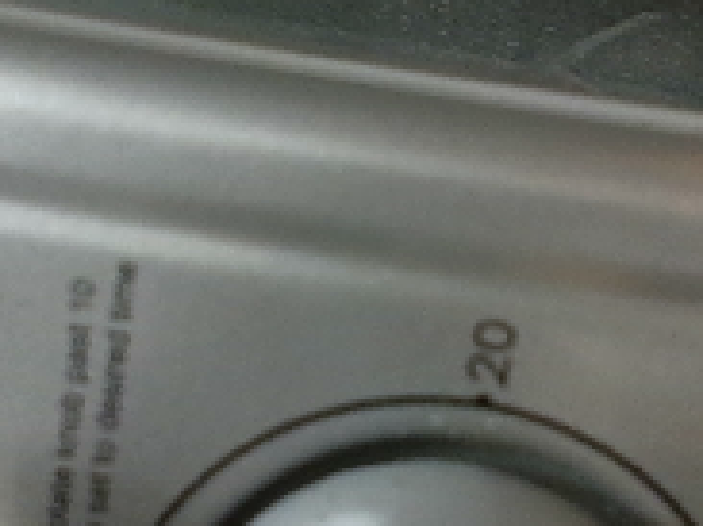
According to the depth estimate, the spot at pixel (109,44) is 7.6 cm from the camera.
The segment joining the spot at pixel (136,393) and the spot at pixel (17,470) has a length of 1.0 cm.
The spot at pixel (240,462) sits 7.6 cm from the camera.
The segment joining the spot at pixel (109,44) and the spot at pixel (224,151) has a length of 1.1 cm.
